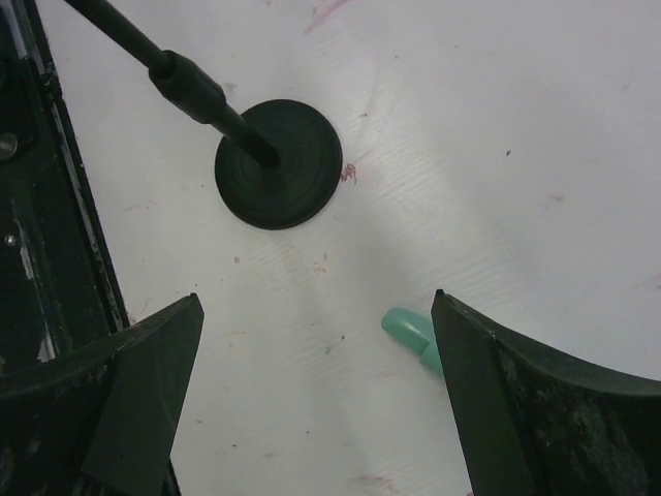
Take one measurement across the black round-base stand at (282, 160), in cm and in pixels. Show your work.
Actual span ~ 10.8 cm
Edges: (238, 216), (320, 113)
Span in pixels = sqrt((320 - 238)**2 + (216 - 113)**2) = 132 px
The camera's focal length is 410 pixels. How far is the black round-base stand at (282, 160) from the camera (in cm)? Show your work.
Depth = focal length * actual span / span in pixels = 410 * 10.8 / 132 = 33.5 cm
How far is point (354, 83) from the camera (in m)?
0.34
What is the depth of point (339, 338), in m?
0.31
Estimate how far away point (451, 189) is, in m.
0.30
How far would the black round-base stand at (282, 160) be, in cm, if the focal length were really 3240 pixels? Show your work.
Depth = focal length * actual span / span in pixels = 3240 * 10.8 / 132 = 265.1 cm
